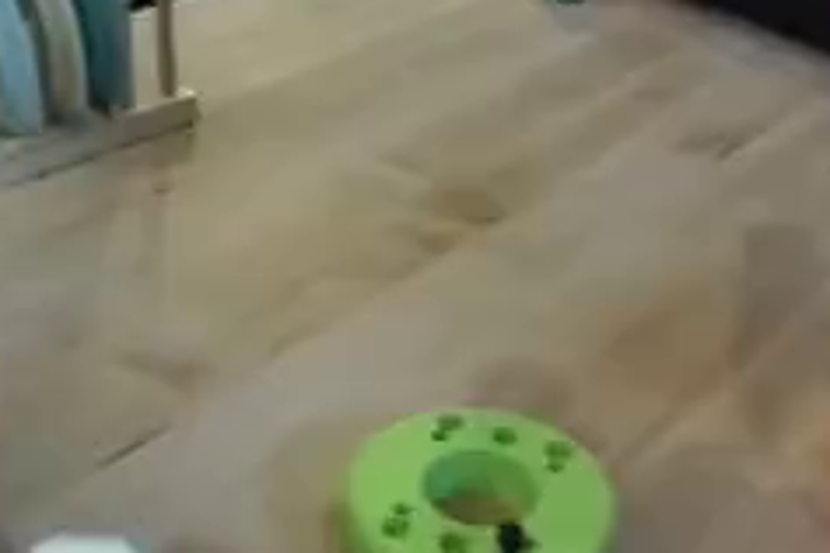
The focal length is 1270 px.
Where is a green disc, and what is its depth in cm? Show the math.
Pixel: (481, 495)
Endpoints: (344, 518), (614, 518)
Span in the image = 614 − 344 = 270 px
Physical span ≈ 8.5 cm
Depth = focal length × physical span ÷ span in the image = 1270 × 8.5 ÷ 270 = 40.0 cm
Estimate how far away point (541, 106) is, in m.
0.704
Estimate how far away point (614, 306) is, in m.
0.542
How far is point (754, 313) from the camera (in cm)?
54.3
